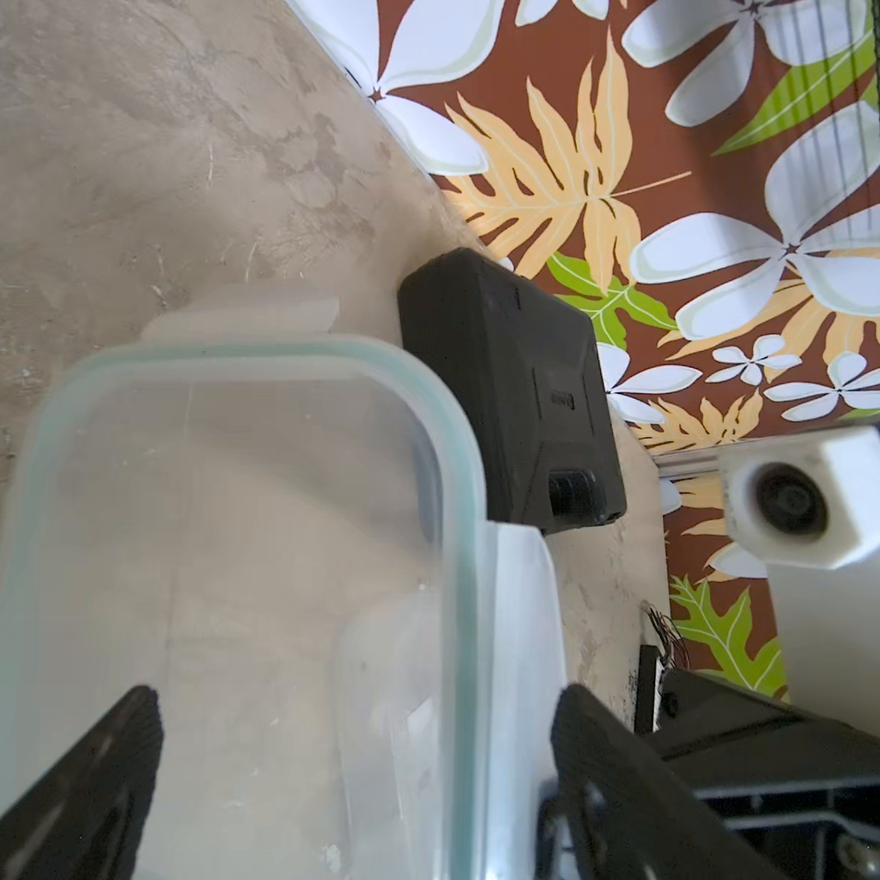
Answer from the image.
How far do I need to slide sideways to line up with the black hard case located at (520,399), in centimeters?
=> Best guess: 10.5 cm right.
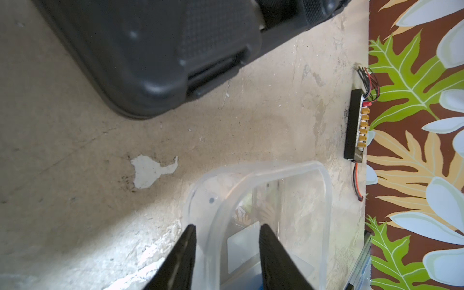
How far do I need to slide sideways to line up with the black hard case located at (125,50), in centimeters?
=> Best guess: 3.0 cm left.
